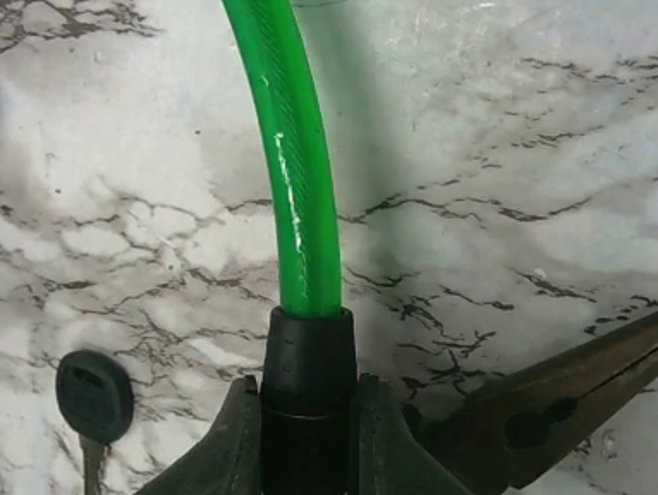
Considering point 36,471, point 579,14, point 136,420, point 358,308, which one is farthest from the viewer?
point 36,471

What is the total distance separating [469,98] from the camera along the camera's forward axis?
5.49 inches

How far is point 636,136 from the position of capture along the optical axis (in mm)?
127

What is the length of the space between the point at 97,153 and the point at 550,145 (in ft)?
0.390

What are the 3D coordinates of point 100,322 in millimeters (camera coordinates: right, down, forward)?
(-67, 22, 200)

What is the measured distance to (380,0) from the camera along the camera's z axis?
0.472 feet

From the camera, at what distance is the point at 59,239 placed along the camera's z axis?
0.657 feet

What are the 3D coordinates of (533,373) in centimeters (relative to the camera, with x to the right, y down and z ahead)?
(4.4, 2.7, 14.0)

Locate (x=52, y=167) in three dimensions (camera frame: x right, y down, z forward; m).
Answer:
(-0.078, -0.022, 0.195)

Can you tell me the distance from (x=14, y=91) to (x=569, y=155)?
15.1 centimetres

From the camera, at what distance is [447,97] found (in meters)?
0.141

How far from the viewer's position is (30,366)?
0.717 feet

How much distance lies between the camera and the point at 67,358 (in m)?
0.203

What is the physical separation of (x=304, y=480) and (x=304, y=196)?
56mm

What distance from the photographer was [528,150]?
13.6cm

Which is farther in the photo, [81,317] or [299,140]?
[81,317]

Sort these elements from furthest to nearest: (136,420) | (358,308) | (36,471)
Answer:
1. (36,471)
2. (136,420)
3. (358,308)

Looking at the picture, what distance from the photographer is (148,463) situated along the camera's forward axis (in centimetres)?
20.4

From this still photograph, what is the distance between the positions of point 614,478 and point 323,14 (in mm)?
119

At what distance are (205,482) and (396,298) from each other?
0.077 metres

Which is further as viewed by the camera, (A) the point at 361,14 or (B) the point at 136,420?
(B) the point at 136,420

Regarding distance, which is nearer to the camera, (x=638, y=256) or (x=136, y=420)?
(x=638, y=256)
